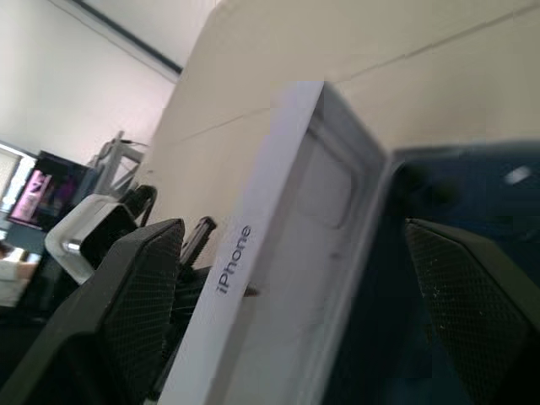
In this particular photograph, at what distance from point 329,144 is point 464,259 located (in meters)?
0.090

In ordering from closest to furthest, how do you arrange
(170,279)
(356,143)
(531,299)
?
(531,299)
(170,279)
(356,143)

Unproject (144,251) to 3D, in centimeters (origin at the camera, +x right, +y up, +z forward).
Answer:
(-2.6, -1.1, 7.2)

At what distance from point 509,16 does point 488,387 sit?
0.238 m

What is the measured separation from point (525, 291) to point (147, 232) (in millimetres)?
83

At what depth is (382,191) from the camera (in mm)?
181

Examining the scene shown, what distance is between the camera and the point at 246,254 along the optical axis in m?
0.117

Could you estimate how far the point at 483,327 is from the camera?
6.6 centimetres

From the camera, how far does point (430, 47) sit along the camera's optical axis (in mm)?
249

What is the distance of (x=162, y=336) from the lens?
80 mm

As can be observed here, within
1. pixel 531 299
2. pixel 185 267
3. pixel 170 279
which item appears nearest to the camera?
pixel 531 299

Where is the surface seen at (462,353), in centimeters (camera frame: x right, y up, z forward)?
(4.4, -3.4, 7.3)

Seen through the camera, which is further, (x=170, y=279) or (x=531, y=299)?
(x=170, y=279)

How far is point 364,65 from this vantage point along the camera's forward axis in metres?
0.305

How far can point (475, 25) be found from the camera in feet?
0.743

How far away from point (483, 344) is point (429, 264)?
2.5 centimetres

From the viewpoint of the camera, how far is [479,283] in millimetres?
67

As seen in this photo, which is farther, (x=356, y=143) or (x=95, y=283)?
(x=356, y=143)

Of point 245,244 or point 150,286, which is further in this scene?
point 245,244

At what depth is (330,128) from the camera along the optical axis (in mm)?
149

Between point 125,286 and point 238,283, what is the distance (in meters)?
0.054

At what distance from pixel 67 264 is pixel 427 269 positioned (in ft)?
0.682

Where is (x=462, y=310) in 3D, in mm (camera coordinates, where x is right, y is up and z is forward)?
(43, -24, 73)
